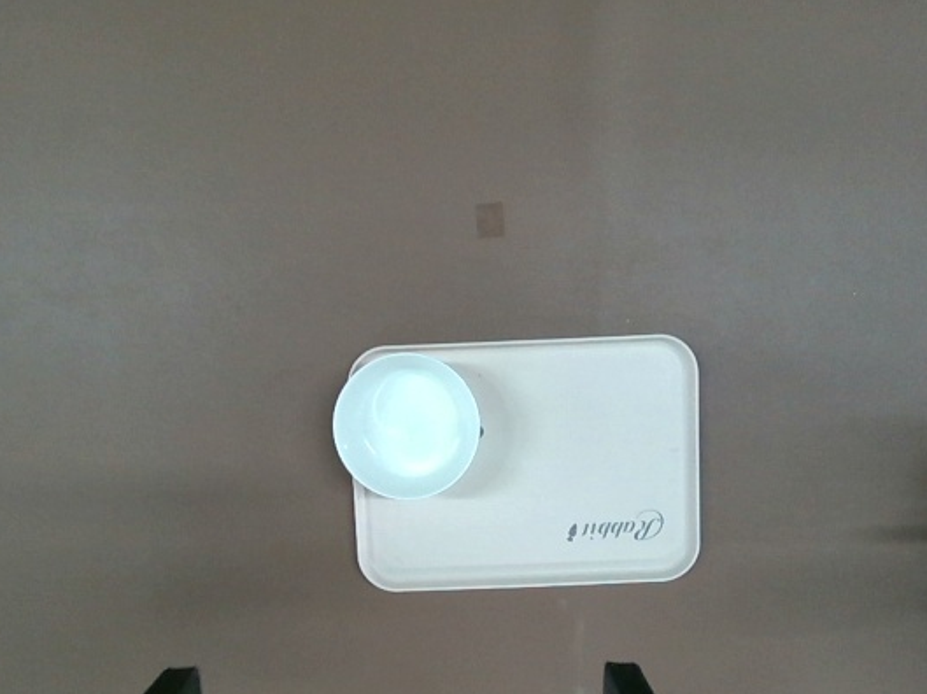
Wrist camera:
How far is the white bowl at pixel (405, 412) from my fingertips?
42.7 cm

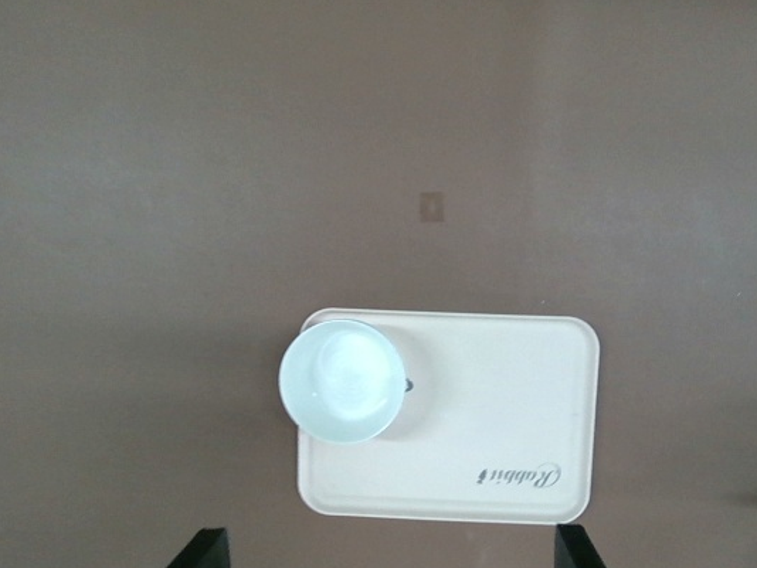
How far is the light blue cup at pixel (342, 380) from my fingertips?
39.8 cm

